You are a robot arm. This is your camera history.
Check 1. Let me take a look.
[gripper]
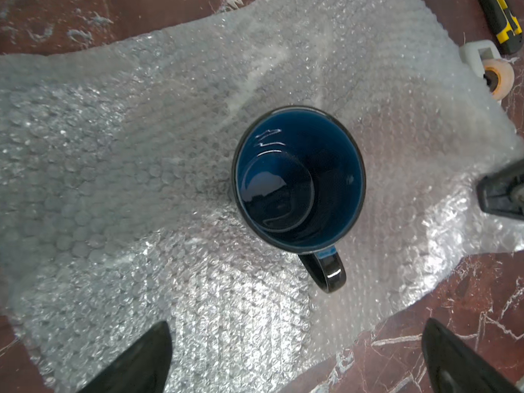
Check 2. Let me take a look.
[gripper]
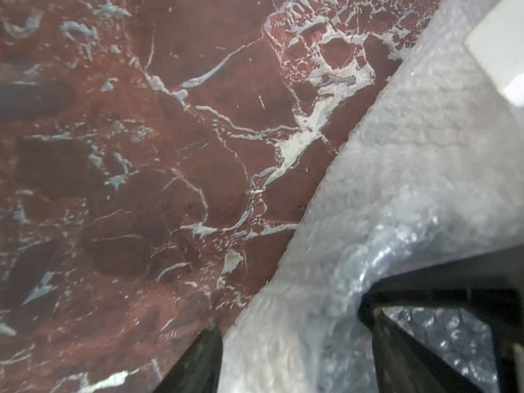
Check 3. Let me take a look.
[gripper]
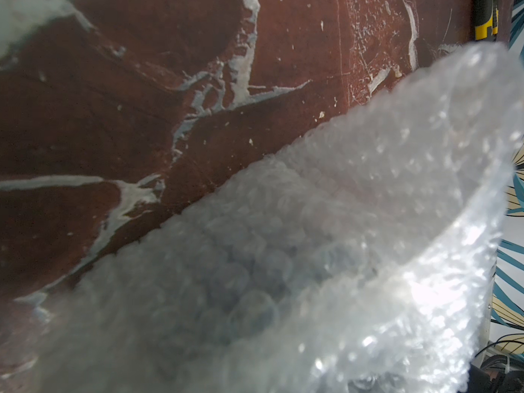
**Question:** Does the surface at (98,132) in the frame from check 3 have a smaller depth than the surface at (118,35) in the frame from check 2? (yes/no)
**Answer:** Yes

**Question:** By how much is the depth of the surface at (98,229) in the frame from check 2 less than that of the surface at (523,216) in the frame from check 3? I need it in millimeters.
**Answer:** 300 millimeters

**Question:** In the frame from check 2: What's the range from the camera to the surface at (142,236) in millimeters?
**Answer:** 151 millimeters

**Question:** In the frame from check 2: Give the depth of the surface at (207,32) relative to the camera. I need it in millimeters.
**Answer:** 158 millimeters

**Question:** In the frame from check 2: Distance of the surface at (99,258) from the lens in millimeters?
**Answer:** 148 millimeters

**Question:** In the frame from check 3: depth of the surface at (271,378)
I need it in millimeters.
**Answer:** 58 millimeters

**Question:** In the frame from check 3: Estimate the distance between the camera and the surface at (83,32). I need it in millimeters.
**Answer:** 100 millimeters

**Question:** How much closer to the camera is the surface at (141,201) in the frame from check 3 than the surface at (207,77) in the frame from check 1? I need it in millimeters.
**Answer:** 120 millimeters

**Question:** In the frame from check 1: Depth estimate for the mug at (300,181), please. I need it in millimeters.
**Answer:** 241 millimeters

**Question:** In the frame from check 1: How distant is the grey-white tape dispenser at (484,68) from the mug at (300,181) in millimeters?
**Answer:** 248 millimeters

